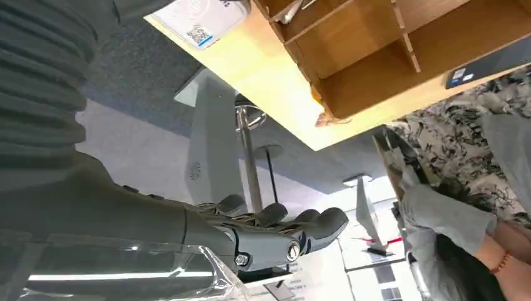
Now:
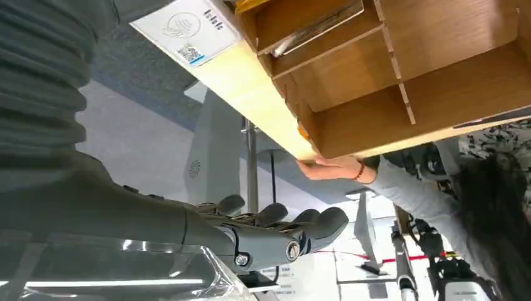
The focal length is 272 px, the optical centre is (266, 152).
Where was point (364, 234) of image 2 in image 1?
[367, 219]
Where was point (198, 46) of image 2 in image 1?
[207, 26]
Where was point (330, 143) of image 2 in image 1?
[341, 103]
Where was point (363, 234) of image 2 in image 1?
[366, 219]
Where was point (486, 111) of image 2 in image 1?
[484, 50]
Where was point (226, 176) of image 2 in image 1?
[228, 174]
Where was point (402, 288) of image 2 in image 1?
[412, 262]
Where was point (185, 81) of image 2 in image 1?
[174, 86]
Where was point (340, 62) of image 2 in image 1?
[343, 25]
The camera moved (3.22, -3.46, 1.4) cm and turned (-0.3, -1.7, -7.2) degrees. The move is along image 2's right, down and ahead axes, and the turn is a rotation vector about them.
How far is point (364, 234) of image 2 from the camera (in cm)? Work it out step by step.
Same point in image 1: (367, 219)
Lens distortion: small
With the camera's turn undone = (367, 219) rotated by (0.3, 1.7, 7.2) degrees = (367, 231)
Disparity in x = 367 - 364 = 3 px, too small to triangulate
Depth by eye: about 328.5 cm
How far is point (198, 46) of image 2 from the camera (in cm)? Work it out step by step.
Same point in image 1: (207, 26)
Lens distortion: small
With the camera's turn undone = (207, 26) rotated by (0.3, 1.7, 7.2) degrees = (231, 19)
Disparity in x = 231 - 198 = 33 px
Pixels from centre = 231 - 266 = -35 px
Depth = (focal length * move right - pixels from centre * move ahead) / disparity = (272 * 3.22 - (-35) * 1.4) / 33 = (875.84 - (-49)) / 33 = 924.84 / 33 = 28.0 cm
